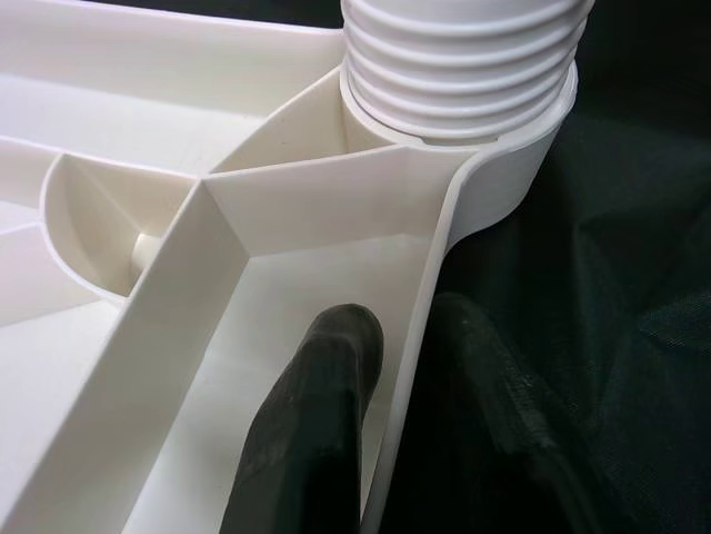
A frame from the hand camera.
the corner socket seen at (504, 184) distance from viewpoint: 4.0 inches
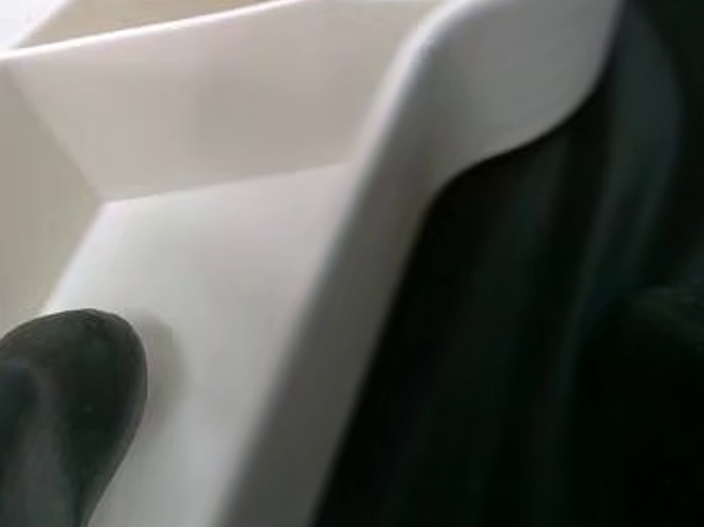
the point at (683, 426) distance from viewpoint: 3.2 inches
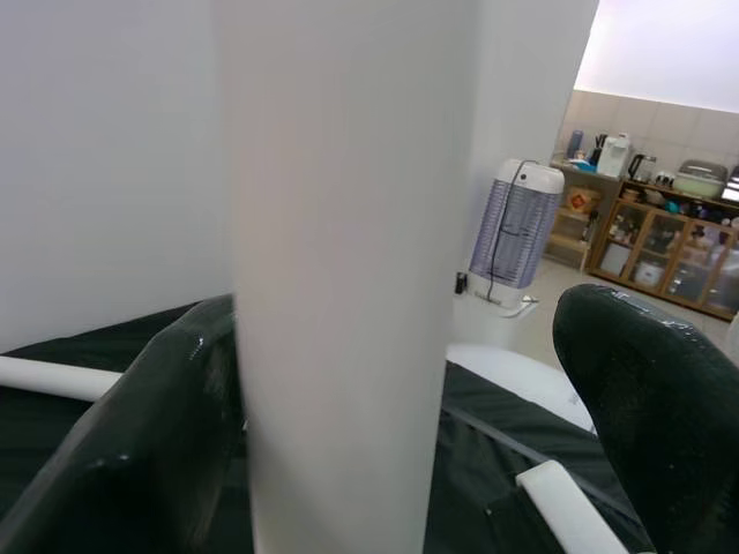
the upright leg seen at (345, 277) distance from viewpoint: 2.6 inches
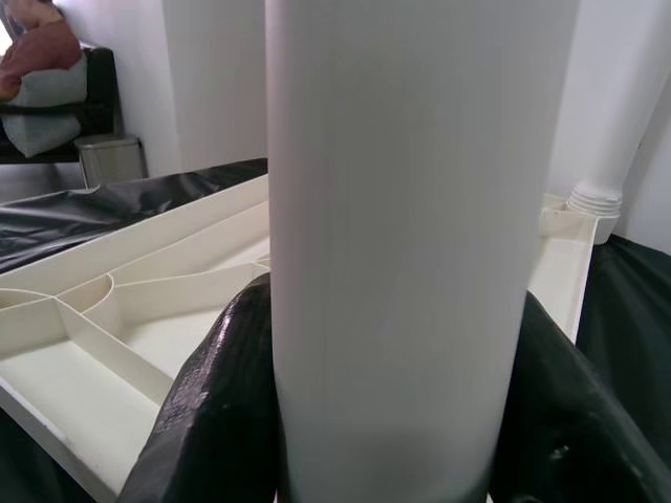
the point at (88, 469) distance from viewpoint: 7.4 inches
